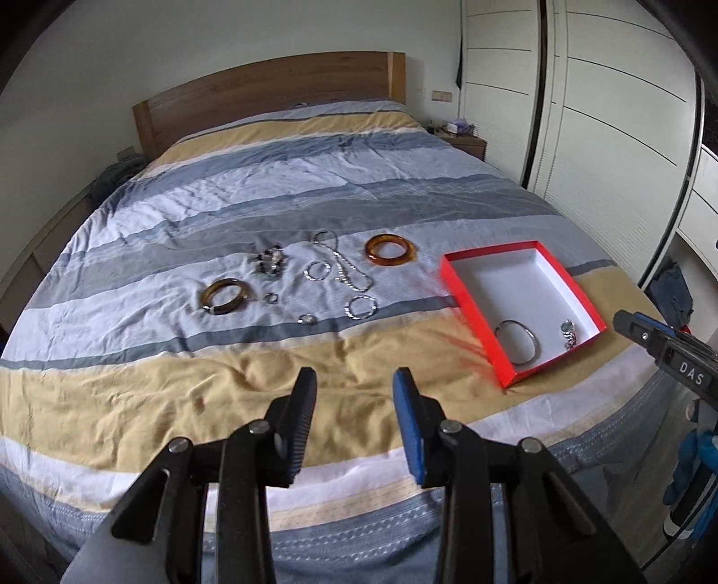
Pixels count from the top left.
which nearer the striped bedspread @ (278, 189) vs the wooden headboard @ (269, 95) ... striped bedspread
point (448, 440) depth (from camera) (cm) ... 7
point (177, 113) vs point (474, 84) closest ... point (177, 113)
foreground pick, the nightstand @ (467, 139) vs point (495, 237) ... point (495, 237)
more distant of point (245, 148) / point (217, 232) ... point (245, 148)
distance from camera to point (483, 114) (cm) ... 144
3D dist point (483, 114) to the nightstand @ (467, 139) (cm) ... 26
